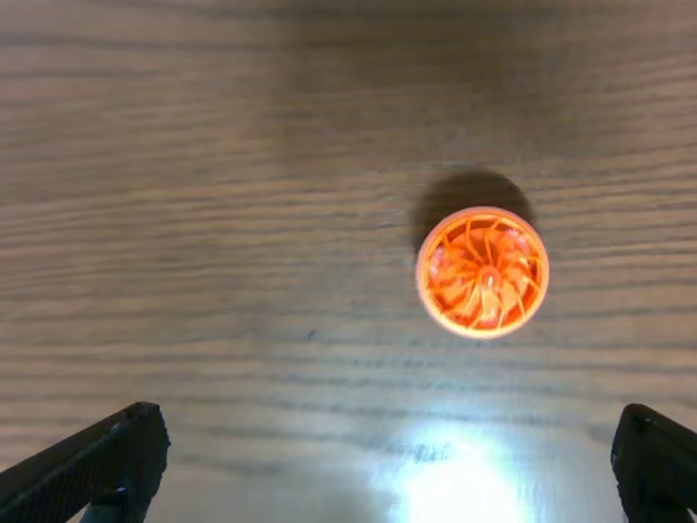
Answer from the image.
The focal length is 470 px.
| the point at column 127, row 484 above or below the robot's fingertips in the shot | Below. |
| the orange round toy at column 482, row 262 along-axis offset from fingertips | 0.10 meters. |
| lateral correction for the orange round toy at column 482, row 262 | Right. |
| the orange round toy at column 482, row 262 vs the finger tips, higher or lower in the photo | Higher. |
